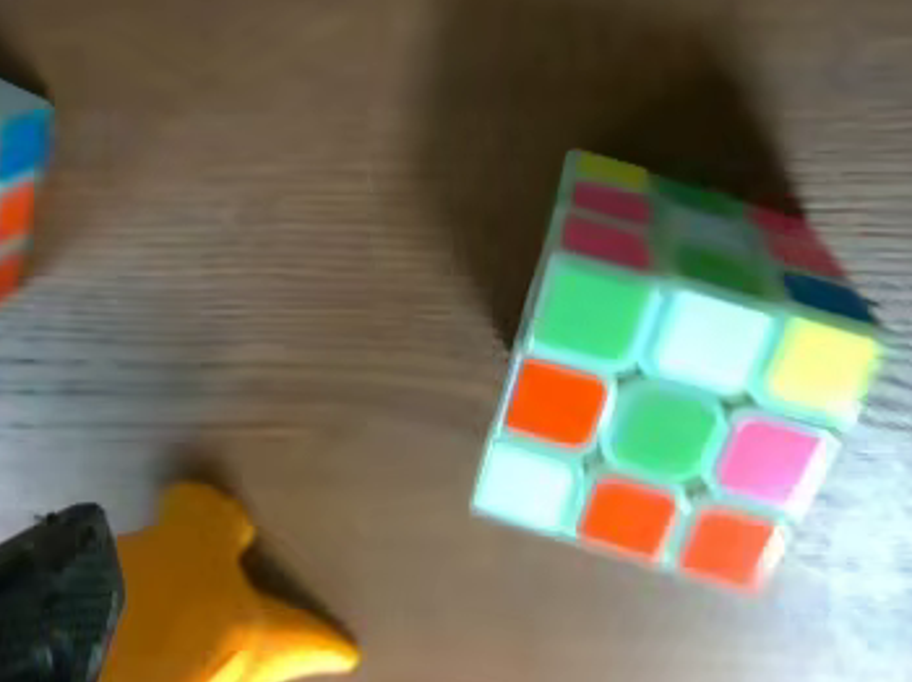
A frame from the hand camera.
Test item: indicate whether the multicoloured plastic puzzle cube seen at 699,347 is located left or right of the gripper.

Right.

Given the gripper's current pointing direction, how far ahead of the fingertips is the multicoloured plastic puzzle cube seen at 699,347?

0.045 metres.

